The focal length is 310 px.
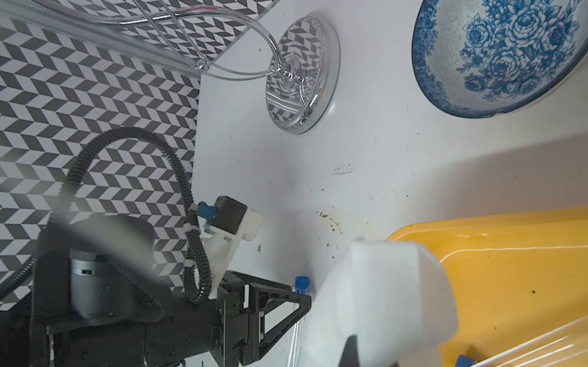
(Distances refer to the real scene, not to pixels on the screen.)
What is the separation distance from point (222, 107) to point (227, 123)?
48mm

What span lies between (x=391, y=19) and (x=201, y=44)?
0.490 meters

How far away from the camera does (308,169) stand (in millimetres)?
388

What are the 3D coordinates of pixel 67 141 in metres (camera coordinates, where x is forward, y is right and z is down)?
(0.693, -0.429, -0.078)

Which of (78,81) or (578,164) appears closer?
(578,164)

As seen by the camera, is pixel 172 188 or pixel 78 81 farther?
pixel 172 188

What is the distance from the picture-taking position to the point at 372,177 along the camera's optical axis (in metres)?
0.302

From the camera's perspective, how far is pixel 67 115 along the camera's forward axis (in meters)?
0.690

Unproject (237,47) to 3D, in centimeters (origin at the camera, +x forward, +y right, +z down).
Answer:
(62.0, -10.1, -24.6)

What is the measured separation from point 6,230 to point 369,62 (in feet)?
2.268

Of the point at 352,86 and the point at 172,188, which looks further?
the point at 172,188

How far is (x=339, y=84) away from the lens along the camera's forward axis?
36.1cm

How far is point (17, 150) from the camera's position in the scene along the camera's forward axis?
65.1 cm

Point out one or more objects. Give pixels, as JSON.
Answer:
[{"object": "white tissue", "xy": [391, 297]}]

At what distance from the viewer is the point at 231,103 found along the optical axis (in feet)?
2.000

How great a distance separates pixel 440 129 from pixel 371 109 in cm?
8.5

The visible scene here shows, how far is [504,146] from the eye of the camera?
20.4 centimetres

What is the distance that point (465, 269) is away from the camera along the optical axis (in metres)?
0.218
